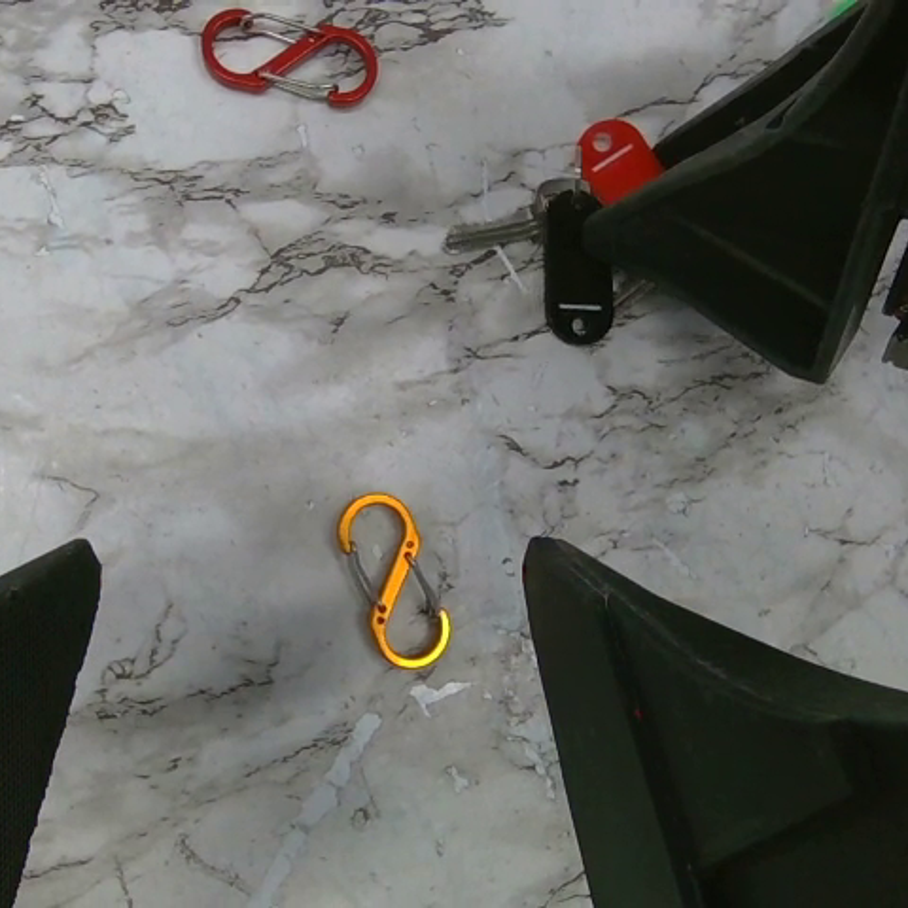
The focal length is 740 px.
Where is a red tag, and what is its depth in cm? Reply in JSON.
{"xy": [619, 161], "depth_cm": 22.8}
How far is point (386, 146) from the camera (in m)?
0.223
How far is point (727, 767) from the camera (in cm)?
7.3
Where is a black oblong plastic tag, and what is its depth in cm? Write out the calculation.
Position in the image: (577, 303)
Edge pixels: (575, 191), (581, 344)
Size in pixels = √((581 − 575)² + (344 − 191)²) = 153 px
True size ≈ 4.8 cm
Depth = focal length × true size ÷ size in pixels = 740 × 4.8 ÷ 153 = 23.2 cm
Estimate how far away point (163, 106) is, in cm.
21.0
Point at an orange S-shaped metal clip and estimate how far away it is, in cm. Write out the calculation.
Position in the image: (405, 566)
Edge pixels: (364, 498), (426, 667)
Size in pixels = √((426 − 364)² + (667 − 498)²) = 180 px
True size ≈ 5.1 cm
Depth = focal length × true size ÷ size in pixels = 740 × 5.1 ÷ 180 = 21.0 cm
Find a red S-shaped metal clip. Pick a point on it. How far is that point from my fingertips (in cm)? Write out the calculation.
Where the fingertips would meet: at (311, 556), depth ≈ 14.9 cm
Red S-shaped metal clip: at (316, 36), depth ≈ 21.5 cm
Forward = object depth − fingertip depth = 21.5 − 14.9 = 6.6 cm
Right of the fingertips ≈ -0.2 cm
Down from the fingertips ≈ -14.3 cm
Total distance = √(forward² + right² + down²) = √(6.6² + (-0.2)² + (-14.3)²) = 15.8 cm
